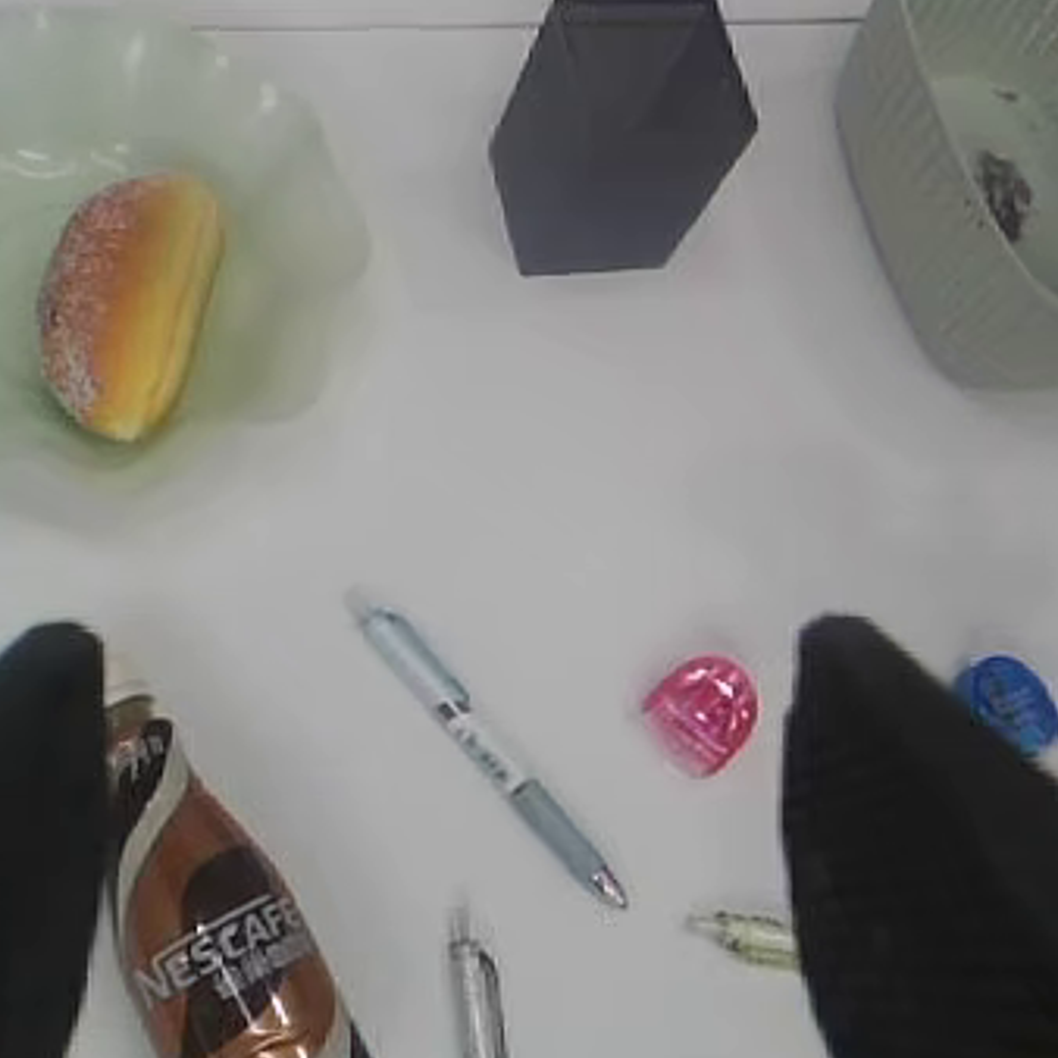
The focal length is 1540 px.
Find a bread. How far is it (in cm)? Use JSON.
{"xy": [139, 251], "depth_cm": 58.0}
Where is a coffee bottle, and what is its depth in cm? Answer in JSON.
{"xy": [255, 1040], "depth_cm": 46.3}
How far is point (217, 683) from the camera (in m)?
0.569
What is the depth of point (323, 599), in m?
0.594
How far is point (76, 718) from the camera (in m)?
0.108
